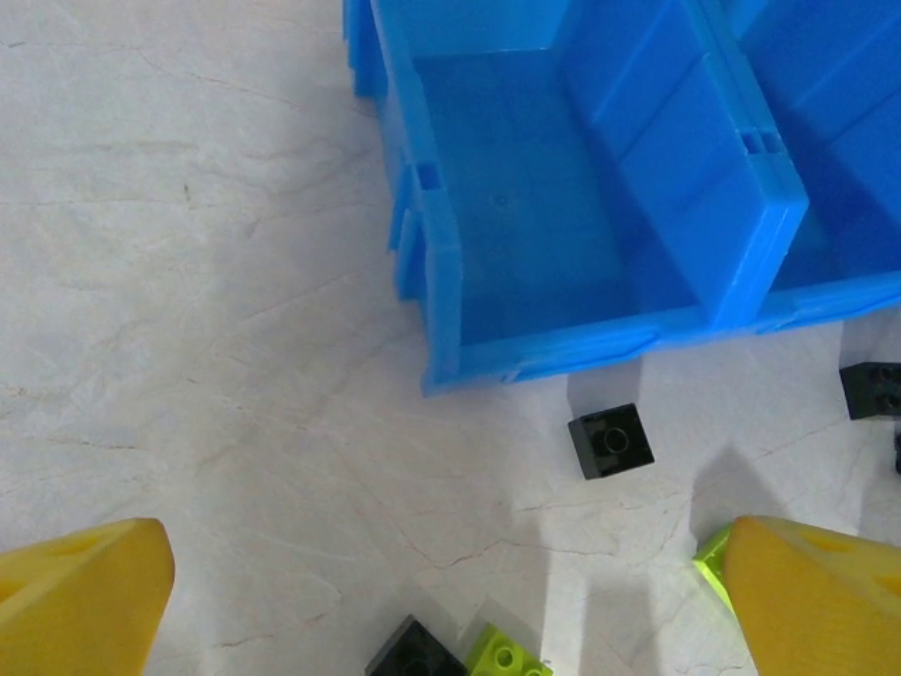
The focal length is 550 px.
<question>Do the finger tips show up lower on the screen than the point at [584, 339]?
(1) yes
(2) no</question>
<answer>1</answer>
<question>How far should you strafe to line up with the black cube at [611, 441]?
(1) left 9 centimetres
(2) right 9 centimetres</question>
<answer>2</answer>
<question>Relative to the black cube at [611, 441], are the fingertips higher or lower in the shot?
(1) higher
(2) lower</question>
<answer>2</answer>
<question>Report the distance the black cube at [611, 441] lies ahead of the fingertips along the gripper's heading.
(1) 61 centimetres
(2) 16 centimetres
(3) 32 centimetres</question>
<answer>2</answer>
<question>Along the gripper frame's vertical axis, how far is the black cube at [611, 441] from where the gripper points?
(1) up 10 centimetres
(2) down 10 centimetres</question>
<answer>2</answer>
